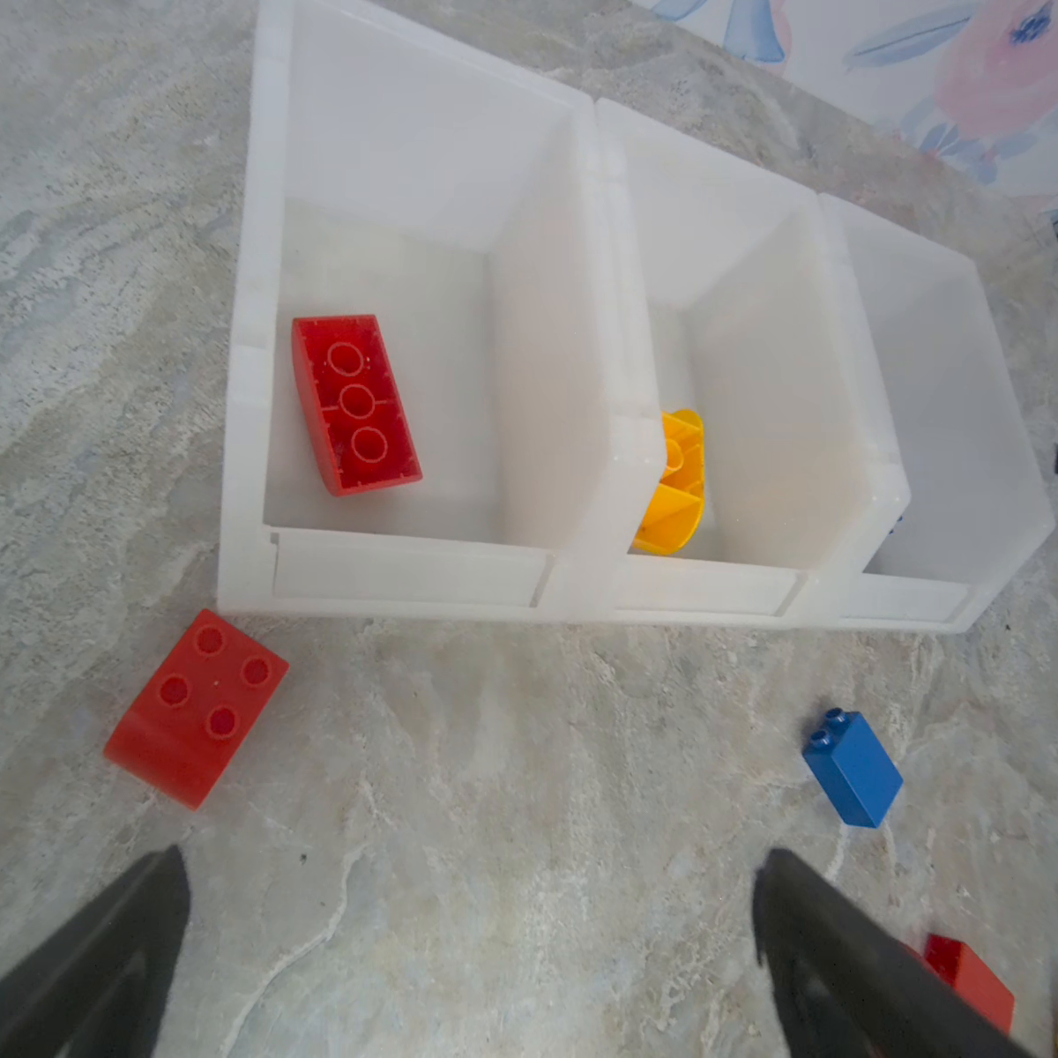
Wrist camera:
Query: the binned blue brick at pixel x=849, y=762, width
Result: 3.6 cm wide.
Query: Can you estimate how wide the red lego at pixel x=185, y=725 actually is?
Result: It's about 3.0 cm across.
Query: Could you check which is nearer to the camera, the red lego at pixel x=185, y=725 or the binned blue brick at pixel x=849, y=762?
Result: I'd say the red lego.
